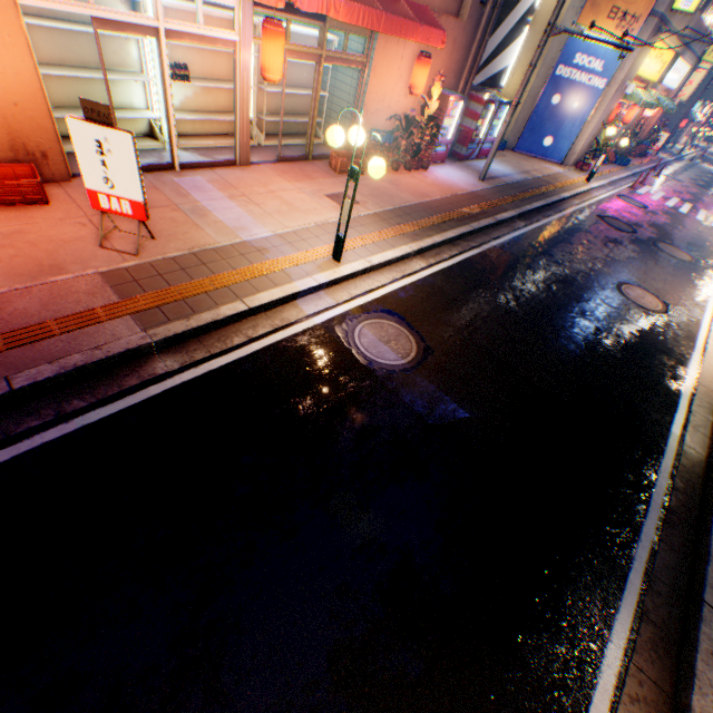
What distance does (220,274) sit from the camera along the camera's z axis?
18.6ft

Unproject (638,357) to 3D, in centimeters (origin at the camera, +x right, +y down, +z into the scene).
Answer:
(577, 1, 729)

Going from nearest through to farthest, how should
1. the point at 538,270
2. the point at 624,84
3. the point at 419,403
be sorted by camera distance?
the point at 419,403, the point at 538,270, the point at 624,84

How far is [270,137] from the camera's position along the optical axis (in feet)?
34.7

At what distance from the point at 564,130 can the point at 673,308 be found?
12.1 metres

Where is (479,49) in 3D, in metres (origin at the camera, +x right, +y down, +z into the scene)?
(4.05, -10.09, 11.72)

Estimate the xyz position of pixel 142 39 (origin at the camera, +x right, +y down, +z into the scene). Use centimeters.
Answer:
(-426, -629, 707)

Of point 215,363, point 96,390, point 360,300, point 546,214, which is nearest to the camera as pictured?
point 96,390

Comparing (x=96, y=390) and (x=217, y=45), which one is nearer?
(x=96, y=390)

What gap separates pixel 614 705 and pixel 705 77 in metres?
48.7

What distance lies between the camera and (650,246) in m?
12.7

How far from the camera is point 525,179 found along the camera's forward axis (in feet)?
47.4

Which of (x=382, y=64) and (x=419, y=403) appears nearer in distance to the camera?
(x=419, y=403)

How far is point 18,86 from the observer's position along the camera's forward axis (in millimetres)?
5422

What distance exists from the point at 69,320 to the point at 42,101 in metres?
4.14

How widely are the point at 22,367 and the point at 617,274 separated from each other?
12955 millimetres

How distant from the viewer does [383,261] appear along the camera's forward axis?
7219 mm

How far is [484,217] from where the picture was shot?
33.8 ft

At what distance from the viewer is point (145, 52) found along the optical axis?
25.1 feet

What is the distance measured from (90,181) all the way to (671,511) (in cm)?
911

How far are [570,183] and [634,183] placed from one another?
6.19 metres

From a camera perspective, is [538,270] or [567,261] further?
[567,261]

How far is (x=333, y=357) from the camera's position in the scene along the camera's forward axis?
5301 millimetres
